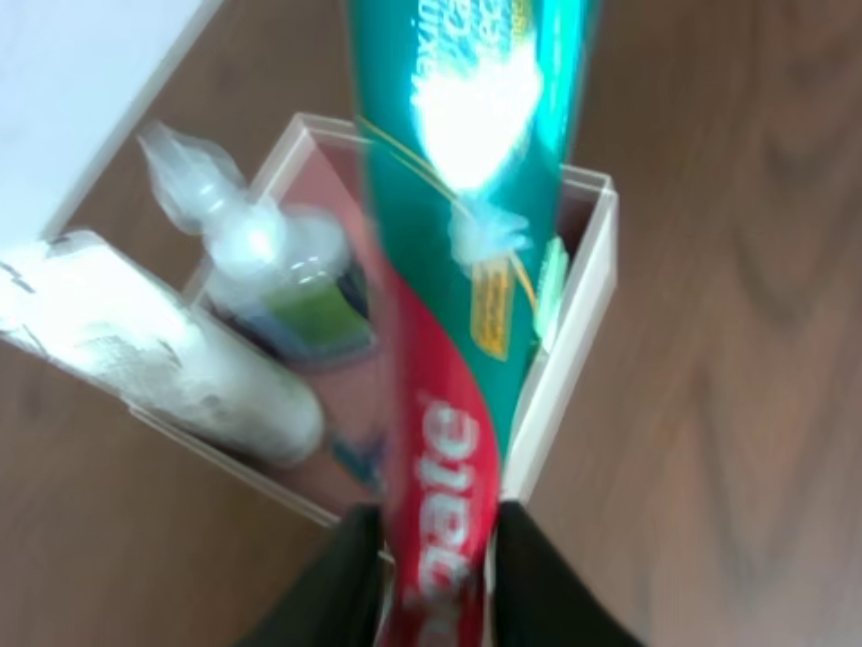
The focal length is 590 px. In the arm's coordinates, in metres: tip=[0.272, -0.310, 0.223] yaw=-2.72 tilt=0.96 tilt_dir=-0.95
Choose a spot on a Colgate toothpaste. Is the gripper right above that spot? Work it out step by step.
Colgate toothpaste: at (467, 70)
Spot straight below the gripper: (417, 531)
Gap right in the picture ≈ 0.020 m
Gap up in the picture ≈ 0.038 m
Picture right, in the arm's axes = (cos(yaw), sin(yaw)) = (cos(-2.72), sin(-2.72)) = (-0.912, -0.409)
Picture up, in the arm's axes = (-sin(yaw), cos(yaw)) = (0.409, -0.912)
Move = gap right * picture right + gap up * picture up = 0.020 * (-0.912, -0.409) + 0.038 * (0.409, -0.912) = (-0.003, -0.043) m
Target = tip + move = (0.272, -0.310) + (-0.003, -0.043) = (0.269, -0.353) m
Length of the move = sqrt((-0.003)^2 + (-0.043)^2) = 0.043 m
Lined up (within 0.02 m)? 0.043 >= 0.02, so no
